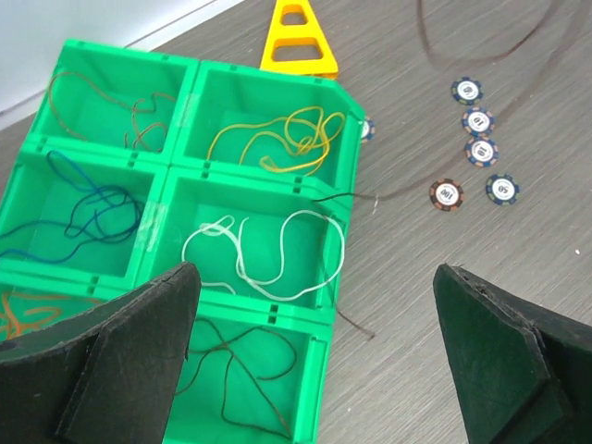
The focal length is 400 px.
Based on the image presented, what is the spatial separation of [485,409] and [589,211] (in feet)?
1.52

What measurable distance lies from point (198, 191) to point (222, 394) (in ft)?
0.68

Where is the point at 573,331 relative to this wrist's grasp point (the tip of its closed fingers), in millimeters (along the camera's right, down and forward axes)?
(47, 4, -72)

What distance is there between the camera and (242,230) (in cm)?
45.0

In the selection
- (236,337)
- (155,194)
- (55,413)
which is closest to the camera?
(55,413)

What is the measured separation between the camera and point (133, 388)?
98mm

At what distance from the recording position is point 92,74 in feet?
1.55

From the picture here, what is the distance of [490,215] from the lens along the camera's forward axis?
0.45m

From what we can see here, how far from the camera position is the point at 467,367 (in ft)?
0.37

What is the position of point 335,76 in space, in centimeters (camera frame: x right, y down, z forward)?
(5.0, -18.3, 49.9)

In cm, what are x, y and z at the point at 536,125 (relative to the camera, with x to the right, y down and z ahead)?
(30.5, -12.3, 47.9)

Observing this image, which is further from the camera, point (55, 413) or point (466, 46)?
point (466, 46)

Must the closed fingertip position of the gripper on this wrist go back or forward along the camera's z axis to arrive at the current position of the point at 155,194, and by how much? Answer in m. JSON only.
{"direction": "forward", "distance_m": 0.235}

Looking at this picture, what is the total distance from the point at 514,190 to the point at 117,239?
457 mm

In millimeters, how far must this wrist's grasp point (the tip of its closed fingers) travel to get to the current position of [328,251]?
254

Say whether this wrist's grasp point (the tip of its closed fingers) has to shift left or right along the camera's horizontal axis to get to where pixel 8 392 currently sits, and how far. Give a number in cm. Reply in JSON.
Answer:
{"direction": "left", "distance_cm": 5.1}

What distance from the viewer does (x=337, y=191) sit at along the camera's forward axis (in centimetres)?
40.7

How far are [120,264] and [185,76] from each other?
21.0 cm

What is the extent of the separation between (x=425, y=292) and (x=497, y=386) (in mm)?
350

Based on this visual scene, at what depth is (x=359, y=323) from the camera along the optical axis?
0.42m

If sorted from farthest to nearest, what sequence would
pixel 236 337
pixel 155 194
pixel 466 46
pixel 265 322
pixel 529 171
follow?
pixel 466 46
pixel 529 171
pixel 236 337
pixel 155 194
pixel 265 322

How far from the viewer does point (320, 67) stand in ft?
1.61

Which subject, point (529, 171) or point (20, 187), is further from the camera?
point (529, 171)

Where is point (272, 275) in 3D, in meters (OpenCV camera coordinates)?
(-0.024, 0.057, 0.436)

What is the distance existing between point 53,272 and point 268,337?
0.21 meters

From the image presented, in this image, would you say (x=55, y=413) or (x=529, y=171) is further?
(x=529, y=171)

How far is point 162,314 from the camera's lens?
115 mm
